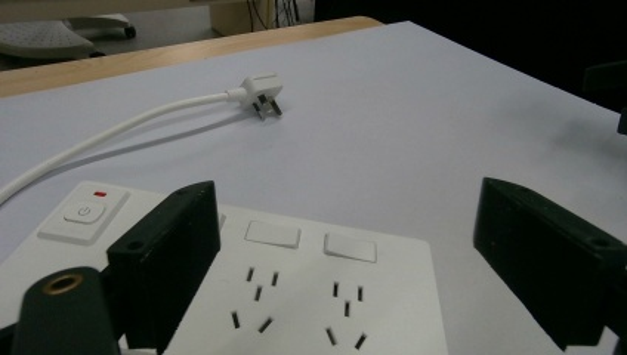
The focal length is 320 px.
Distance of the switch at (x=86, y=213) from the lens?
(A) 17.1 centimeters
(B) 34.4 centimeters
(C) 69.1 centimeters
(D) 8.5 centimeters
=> (A) 17.1 centimeters
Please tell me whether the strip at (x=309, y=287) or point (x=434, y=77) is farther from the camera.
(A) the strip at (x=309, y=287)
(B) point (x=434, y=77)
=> (B) point (x=434, y=77)
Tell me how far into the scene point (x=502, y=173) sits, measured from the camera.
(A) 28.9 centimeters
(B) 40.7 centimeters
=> (A) 28.9 centimeters
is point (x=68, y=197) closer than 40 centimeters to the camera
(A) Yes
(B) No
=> (A) Yes
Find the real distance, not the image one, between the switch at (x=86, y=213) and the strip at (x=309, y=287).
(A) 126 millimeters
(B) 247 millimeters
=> (A) 126 millimeters
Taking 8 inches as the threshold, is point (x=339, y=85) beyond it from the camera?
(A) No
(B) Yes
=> (B) Yes
